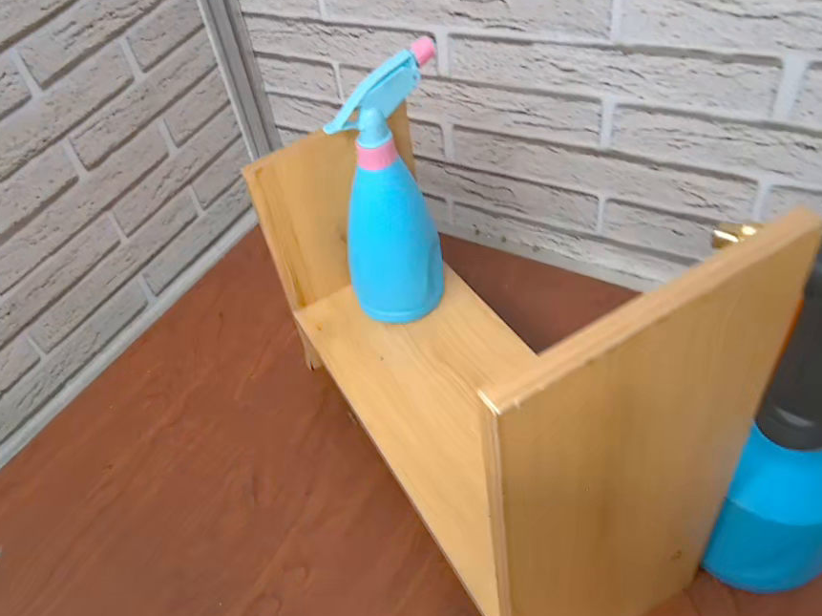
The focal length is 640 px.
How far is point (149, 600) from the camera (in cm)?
56.0
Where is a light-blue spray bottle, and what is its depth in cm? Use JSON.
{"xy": [398, 273], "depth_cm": 55.2}
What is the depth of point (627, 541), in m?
0.356
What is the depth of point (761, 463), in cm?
38.8
